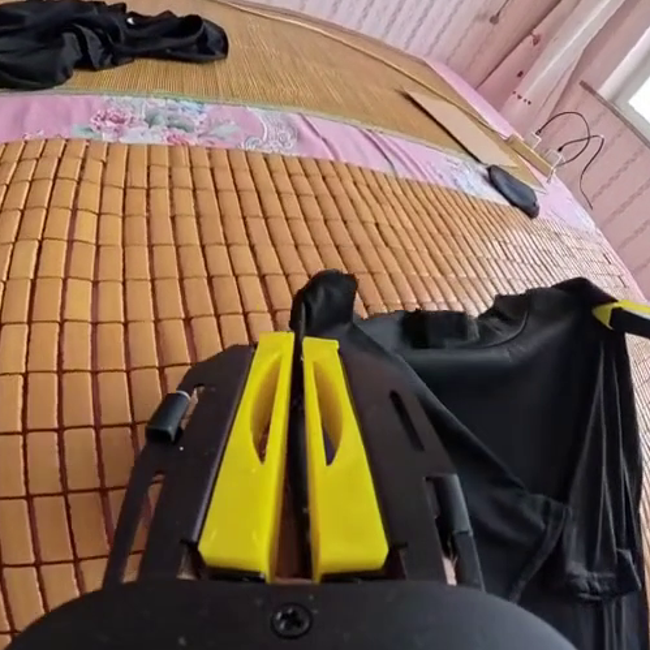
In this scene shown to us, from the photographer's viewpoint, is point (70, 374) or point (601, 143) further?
point (601, 143)

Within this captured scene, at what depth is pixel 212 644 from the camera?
0.040 m

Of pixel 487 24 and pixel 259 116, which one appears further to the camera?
pixel 487 24

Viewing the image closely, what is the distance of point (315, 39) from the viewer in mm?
850

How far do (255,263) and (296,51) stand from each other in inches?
27.97

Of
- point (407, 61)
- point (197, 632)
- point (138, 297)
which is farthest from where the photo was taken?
point (407, 61)

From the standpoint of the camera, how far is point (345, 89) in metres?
0.681

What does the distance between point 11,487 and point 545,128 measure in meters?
2.138

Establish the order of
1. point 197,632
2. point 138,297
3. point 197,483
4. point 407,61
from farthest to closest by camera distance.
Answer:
point 407,61, point 138,297, point 197,483, point 197,632

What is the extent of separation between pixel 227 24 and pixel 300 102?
43.4 cm

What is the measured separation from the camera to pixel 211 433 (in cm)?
8.1

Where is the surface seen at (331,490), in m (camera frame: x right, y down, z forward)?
(0.002, 0.034, 0.071)

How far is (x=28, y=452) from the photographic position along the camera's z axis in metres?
0.167

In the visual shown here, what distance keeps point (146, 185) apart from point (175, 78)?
287mm

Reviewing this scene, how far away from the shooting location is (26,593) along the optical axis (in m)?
0.125

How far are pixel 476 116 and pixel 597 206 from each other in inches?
32.96

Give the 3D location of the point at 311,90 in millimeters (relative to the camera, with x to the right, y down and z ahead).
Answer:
(-20, -441, 610)

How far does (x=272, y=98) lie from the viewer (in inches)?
21.11

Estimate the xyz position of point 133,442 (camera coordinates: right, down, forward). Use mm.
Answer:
(-121, 74, 205)

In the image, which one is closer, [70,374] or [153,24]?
[70,374]

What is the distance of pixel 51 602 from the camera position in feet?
0.426

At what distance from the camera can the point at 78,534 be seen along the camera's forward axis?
6.24 inches

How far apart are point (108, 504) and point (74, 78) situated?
1.827 ft
